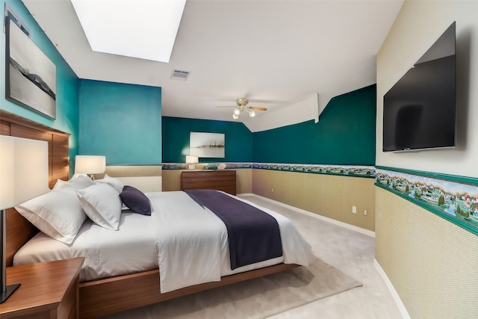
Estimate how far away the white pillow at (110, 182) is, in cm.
265.3
